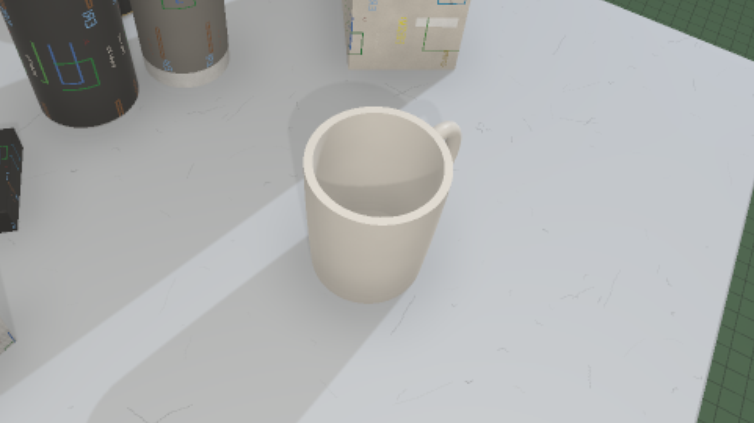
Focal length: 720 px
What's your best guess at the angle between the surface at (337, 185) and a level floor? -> approximately 86 deg
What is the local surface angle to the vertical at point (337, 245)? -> approximately 3 deg
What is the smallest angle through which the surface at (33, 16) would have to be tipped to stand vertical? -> approximately 0 deg
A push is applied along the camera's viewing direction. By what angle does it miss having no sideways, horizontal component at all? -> approximately 34 deg
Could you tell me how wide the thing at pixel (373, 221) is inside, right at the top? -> approximately 7.2 cm
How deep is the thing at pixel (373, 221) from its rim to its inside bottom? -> approximately 9.2 cm
